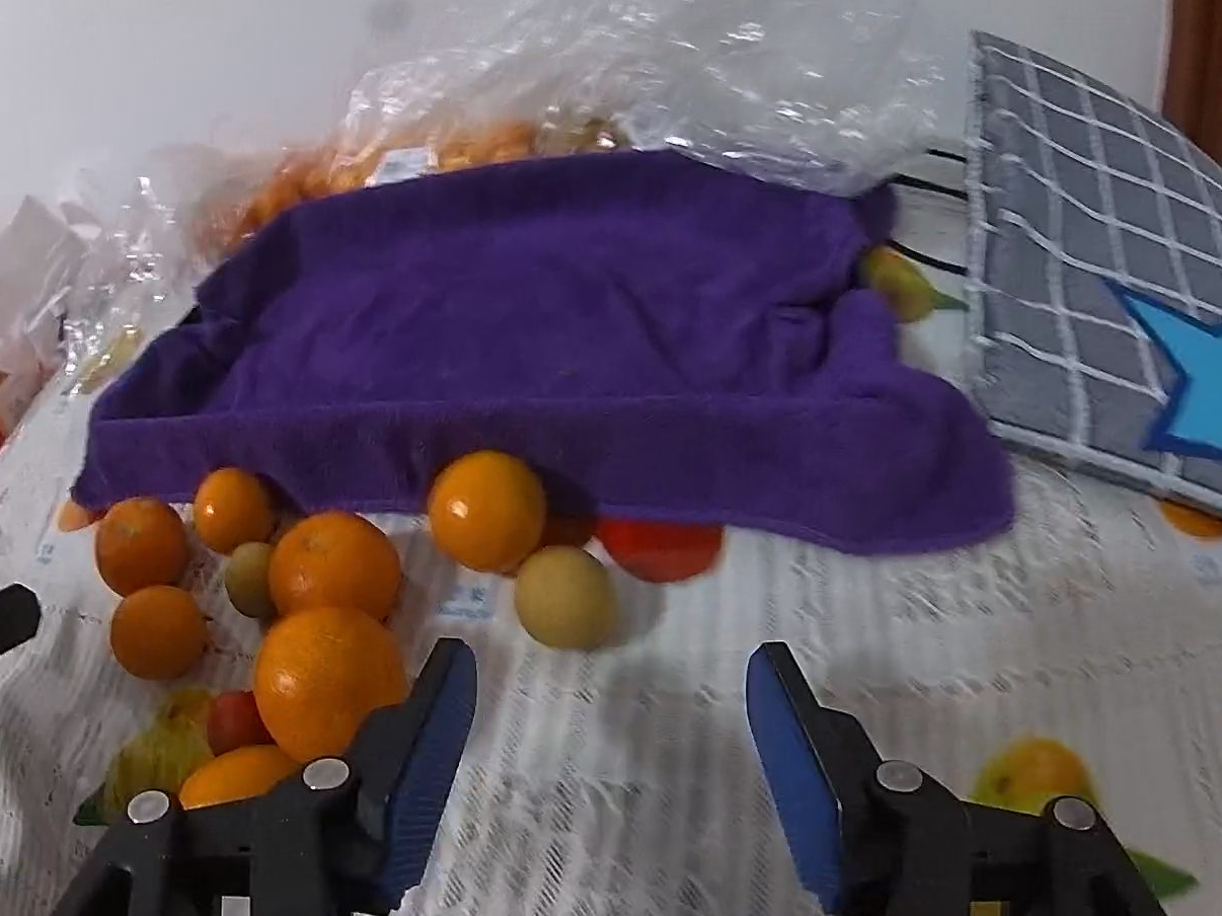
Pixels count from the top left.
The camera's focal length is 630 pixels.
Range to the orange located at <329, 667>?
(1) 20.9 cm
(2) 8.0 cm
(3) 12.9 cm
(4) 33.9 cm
(3)
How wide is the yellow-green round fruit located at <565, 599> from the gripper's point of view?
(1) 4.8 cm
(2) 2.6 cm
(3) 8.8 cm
(2)
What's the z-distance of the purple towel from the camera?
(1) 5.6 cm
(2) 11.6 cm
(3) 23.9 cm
(3)
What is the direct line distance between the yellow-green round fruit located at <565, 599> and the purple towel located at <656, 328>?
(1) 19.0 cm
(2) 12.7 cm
(2)
